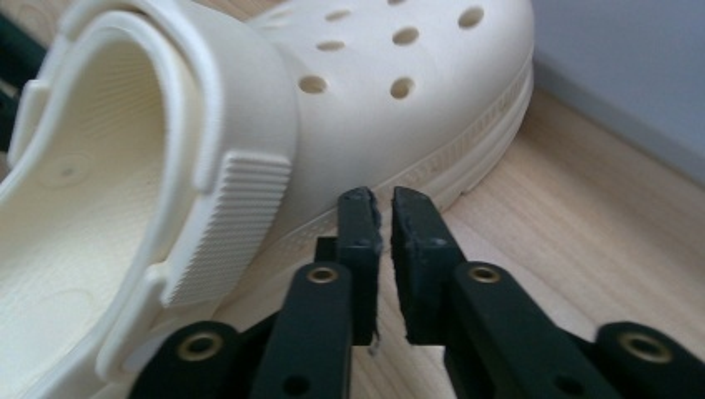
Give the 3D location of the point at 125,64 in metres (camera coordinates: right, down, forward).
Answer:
(-0.061, -0.037, 0.098)

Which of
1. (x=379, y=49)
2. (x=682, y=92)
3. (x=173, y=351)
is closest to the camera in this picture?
(x=173, y=351)

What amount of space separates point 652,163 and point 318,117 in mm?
148

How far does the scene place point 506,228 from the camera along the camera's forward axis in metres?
0.147

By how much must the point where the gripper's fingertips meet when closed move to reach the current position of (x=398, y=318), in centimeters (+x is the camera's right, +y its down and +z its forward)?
(0.9, 3.6, 2.4)

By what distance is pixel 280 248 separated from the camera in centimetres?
8.6

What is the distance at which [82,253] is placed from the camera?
5.03 inches

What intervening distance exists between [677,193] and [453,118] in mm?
106

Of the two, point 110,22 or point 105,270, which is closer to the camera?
point 110,22

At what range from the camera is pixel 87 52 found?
0.304 feet

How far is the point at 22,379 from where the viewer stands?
111 mm

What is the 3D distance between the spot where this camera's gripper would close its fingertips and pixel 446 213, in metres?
0.052

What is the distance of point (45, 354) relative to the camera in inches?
4.49

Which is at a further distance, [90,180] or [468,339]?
[90,180]

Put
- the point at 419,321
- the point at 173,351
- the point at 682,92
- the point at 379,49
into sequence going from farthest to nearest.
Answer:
1. the point at 682,92
2. the point at 379,49
3. the point at 419,321
4. the point at 173,351

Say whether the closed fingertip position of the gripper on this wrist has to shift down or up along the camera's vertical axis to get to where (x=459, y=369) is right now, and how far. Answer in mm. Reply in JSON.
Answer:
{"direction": "down", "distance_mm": 24}

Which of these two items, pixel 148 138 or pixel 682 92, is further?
pixel 682 92

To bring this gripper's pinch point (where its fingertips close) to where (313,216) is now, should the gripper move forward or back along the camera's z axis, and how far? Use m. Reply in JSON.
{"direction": "back", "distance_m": 0.025}

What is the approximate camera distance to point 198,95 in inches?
2.67

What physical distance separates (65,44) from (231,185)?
7.3 cm

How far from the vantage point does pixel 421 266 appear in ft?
0.244

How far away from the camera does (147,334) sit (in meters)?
0.082

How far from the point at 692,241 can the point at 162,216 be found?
0.583 ft

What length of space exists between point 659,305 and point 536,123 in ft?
0.284

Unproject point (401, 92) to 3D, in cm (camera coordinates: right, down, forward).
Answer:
(1.5, -3.2, 10.7)

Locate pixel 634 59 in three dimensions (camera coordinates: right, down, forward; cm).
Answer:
(12.9, -6.4, 16.3)
